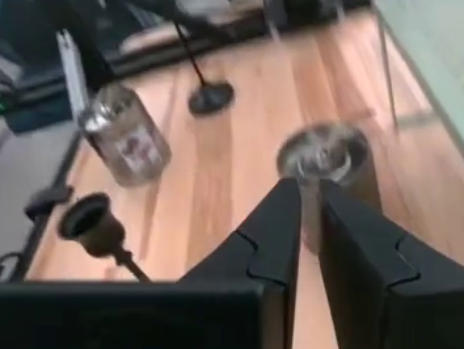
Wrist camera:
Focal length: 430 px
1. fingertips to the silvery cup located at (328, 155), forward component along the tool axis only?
20.5 cm
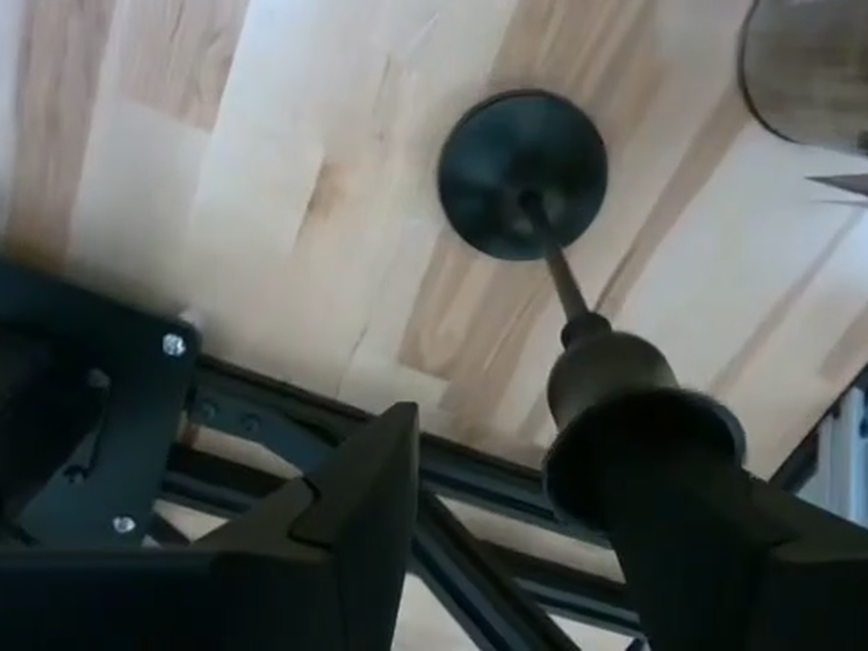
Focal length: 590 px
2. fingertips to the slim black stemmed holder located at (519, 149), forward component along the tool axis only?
14.1 cm
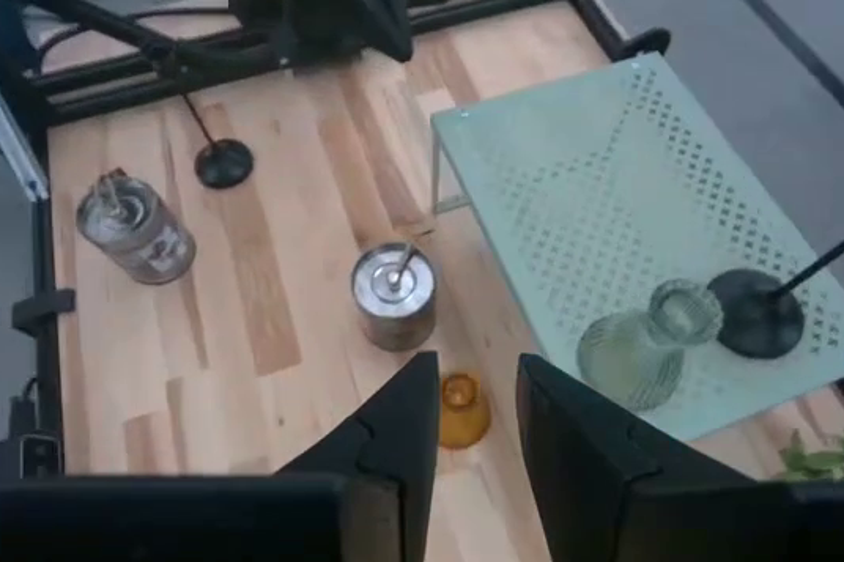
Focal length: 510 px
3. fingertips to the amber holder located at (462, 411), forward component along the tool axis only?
25.6 cm
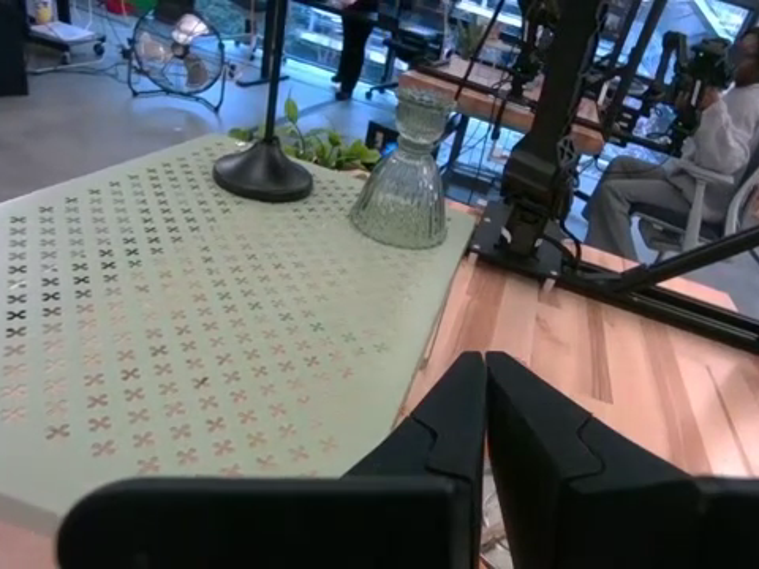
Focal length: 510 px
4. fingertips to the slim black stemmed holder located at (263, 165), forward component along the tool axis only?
26.9 cm
